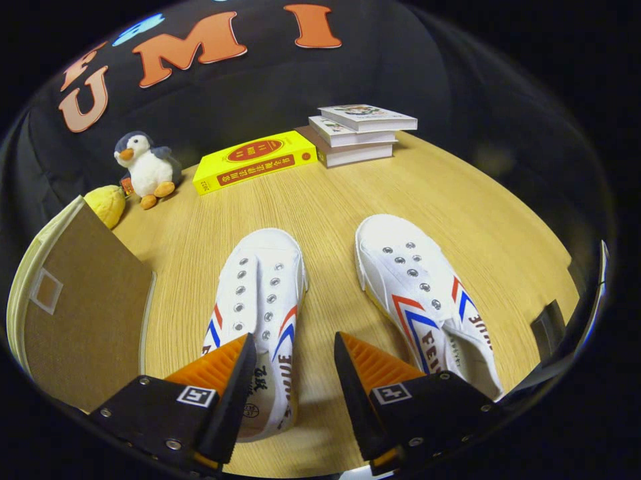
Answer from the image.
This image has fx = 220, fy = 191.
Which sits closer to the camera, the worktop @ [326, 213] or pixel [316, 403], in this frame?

pixel [316, 403]

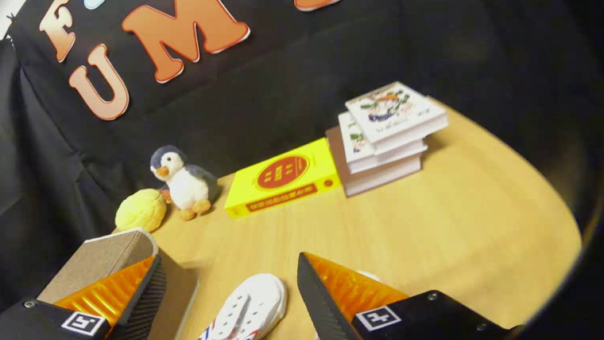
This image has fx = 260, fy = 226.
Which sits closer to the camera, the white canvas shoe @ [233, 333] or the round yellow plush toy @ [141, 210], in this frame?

the white canvas shoe

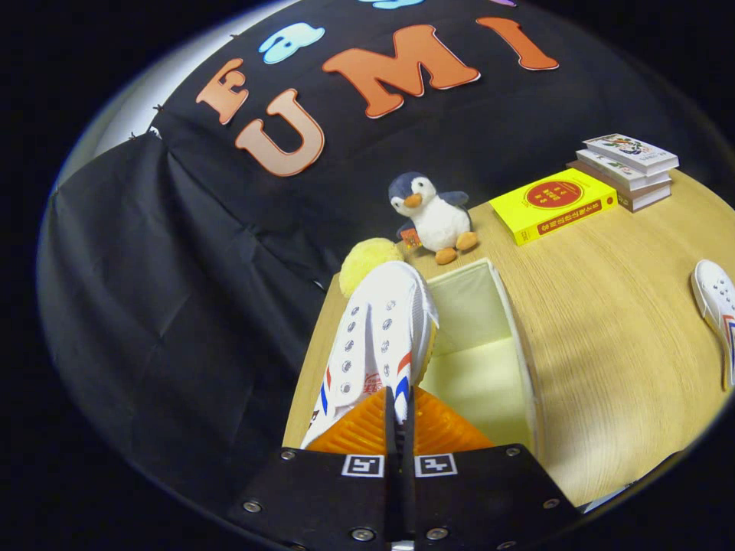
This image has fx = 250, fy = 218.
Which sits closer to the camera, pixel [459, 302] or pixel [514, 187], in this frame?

pixel [459, 302]

